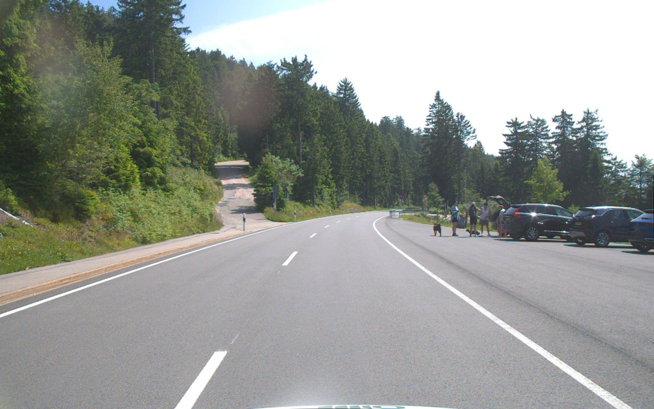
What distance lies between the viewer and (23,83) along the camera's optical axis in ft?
64.3

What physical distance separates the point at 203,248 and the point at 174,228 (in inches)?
337

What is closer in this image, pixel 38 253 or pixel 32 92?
pixel 38 253

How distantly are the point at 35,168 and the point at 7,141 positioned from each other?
4.92ft

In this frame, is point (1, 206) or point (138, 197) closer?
point (1, 206)

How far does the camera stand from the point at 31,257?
13.9 metres

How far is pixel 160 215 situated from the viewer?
2560 centimetres

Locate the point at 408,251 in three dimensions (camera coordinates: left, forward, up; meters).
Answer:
(-2.48, 17.97, -1.55)

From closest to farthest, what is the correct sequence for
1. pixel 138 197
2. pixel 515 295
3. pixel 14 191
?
pixel 515 295
pixel 14 191
pixel 138 197

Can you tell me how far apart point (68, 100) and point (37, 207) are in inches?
167

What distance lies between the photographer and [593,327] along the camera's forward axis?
6.90 metres

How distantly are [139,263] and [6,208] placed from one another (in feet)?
19.2

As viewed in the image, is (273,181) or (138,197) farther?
(273,181)

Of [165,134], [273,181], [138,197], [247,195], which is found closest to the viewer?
[138,197]

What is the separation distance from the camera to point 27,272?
1265 cm

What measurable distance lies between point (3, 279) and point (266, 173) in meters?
47.8

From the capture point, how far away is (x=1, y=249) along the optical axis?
13392mm

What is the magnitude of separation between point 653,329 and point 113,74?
734 inches

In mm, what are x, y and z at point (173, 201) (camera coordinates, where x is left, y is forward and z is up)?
(8825, 30547, -26)

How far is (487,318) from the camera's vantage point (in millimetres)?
7460

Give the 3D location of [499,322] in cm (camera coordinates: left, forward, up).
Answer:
(-218, 718, -151)

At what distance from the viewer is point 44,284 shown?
9.73 metres

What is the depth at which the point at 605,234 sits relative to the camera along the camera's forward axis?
72.8ft
